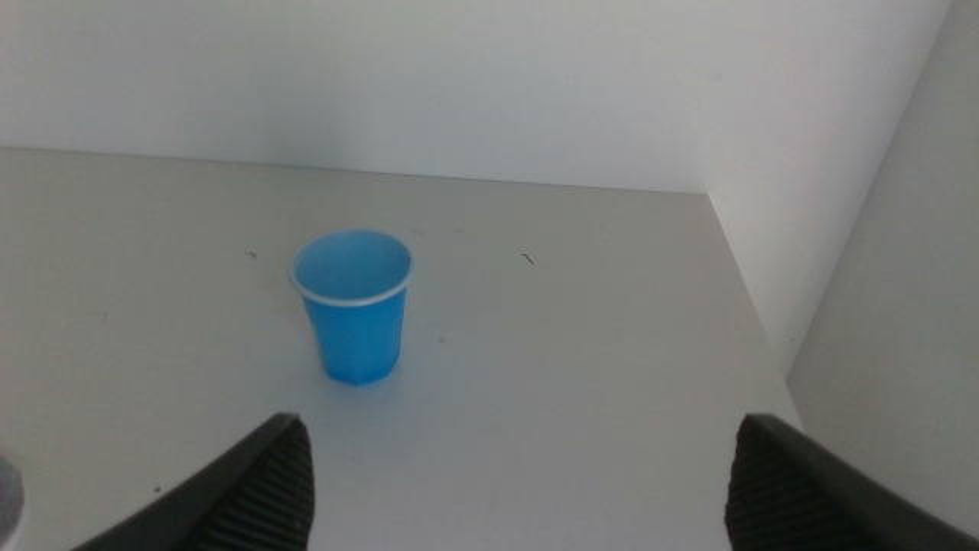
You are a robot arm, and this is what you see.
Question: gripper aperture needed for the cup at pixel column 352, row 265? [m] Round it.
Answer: About 0.06 meters

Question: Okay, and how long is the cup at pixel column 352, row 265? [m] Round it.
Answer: About 0.09 meters

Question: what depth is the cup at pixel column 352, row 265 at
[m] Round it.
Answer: About 0.43 meters

